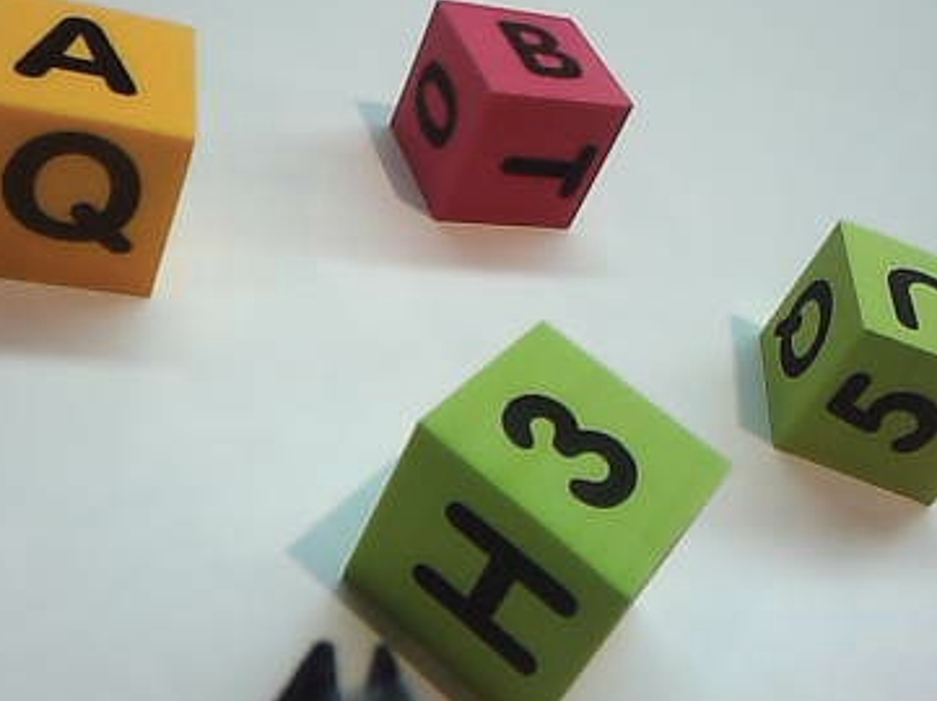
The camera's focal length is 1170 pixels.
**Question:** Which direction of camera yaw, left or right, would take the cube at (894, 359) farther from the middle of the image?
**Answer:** left

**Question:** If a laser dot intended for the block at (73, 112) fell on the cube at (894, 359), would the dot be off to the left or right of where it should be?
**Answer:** right

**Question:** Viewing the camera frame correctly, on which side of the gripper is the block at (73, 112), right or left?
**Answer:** left

